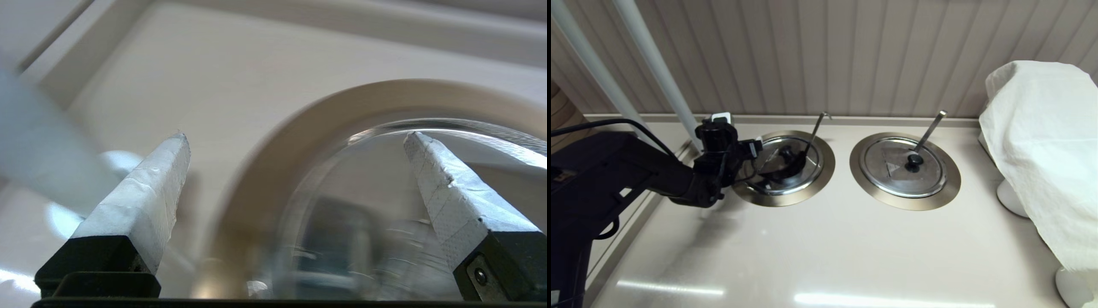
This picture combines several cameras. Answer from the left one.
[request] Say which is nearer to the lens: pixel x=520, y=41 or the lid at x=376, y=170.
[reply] lid at x=376, y=170
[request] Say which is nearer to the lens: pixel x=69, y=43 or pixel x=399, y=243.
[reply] pixel x=399, y=243
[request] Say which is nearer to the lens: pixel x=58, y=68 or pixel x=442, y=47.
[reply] pixel x=58, y=68
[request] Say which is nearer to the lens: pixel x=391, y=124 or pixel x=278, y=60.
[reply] pixel x=391, y=124
